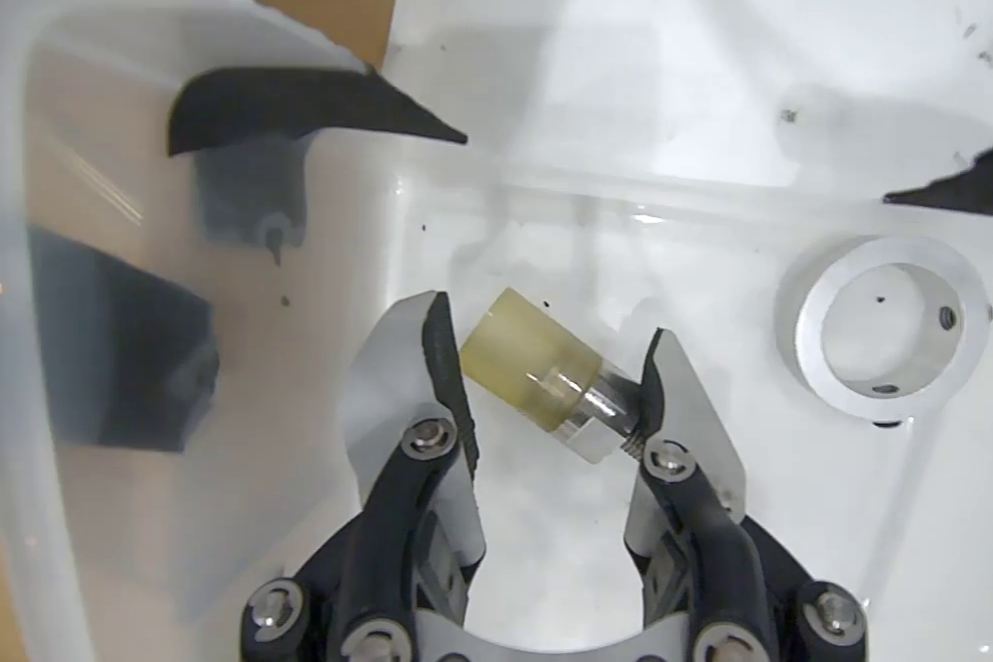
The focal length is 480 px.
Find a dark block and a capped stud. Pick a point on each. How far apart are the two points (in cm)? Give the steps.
Dark block: pixel (120, 347), depth ≈ 7.5 cm
Capped stud: pixel (543, 386), depth ≈ 11.6 cm
Difference in the image plane ≈ 7.0 cm
Depth difference = 11.6 - 7.5 = 4.1 cm
Straight-line distance = √(difference in the image plane² + depth difference²) = √(7.0² + 4.1²) = 8.1 cm
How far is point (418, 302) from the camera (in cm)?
11.5
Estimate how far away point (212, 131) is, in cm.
8.1
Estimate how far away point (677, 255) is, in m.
0.139
